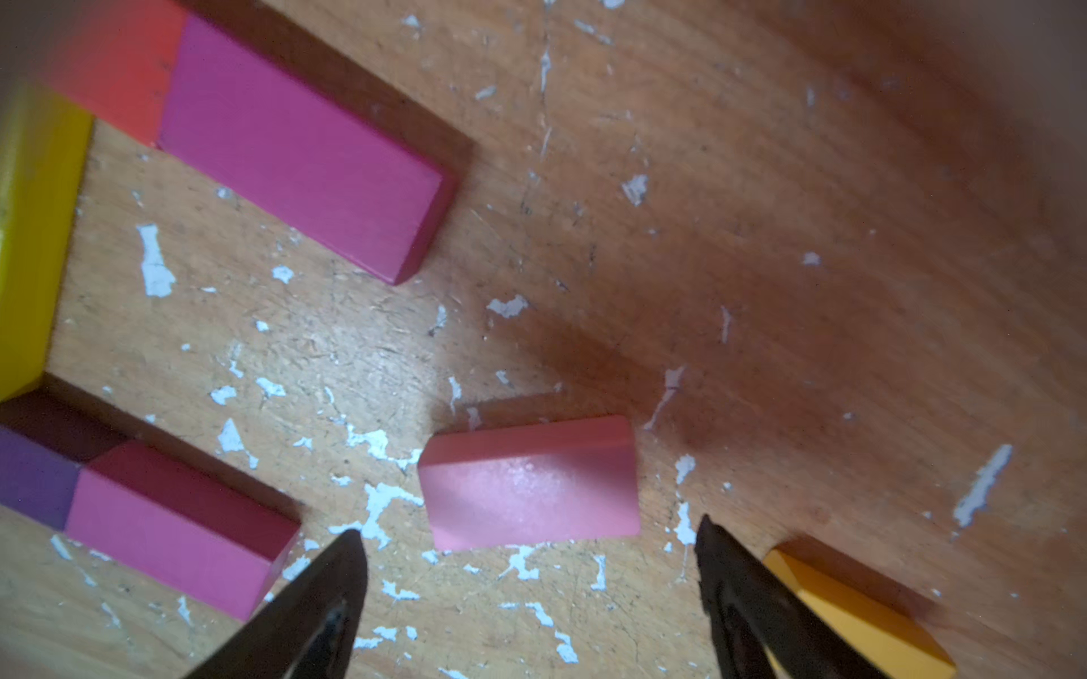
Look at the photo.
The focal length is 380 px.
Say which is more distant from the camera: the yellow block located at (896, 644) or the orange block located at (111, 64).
The yellow block
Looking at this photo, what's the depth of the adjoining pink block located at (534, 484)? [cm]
11 cm
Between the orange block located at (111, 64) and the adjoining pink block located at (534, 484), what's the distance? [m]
0.14 m
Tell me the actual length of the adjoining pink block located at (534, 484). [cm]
6 cm
